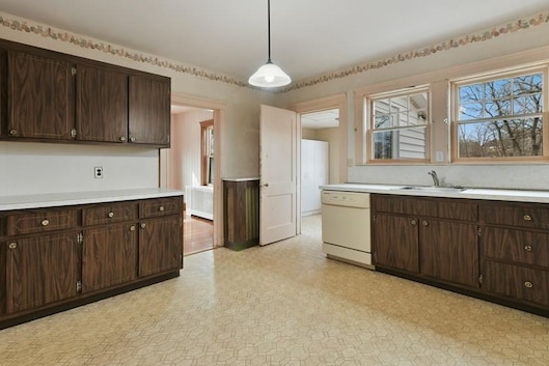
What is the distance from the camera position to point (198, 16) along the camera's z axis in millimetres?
2565

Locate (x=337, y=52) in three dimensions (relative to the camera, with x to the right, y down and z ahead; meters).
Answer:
(0.74, -1.57, 3.54)

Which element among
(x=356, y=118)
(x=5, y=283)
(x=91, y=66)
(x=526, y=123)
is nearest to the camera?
(x=5, y=283)

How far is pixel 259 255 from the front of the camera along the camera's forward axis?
12.7 feet

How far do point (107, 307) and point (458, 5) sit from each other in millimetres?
3927

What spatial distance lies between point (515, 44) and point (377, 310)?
2.78 m

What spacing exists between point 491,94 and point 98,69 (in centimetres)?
392

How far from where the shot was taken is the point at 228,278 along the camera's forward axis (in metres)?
3.09

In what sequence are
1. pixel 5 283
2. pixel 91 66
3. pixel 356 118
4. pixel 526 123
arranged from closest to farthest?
pixel 5 283 → pixel 91 66 → pixel 526 123 → pixel 356 118

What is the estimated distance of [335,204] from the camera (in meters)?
3.67

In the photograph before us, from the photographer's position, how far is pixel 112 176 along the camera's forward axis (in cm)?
306

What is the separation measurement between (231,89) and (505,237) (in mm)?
3570

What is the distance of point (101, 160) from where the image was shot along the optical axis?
2.96 metres

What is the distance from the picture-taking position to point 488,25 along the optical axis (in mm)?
2979

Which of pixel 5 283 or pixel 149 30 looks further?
pixel 149 30

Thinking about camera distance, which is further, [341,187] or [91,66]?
[341,187]

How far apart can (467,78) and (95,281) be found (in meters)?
4.13

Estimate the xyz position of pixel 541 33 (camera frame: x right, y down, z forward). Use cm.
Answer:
(238, -135, 281)

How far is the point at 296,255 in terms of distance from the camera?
153 inches

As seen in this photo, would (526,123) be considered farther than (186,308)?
Yes

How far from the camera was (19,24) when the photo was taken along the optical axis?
7.94 feet

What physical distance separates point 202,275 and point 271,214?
4.93 ft

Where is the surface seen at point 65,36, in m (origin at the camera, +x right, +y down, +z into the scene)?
(-2.07, -1.45, 2.70)
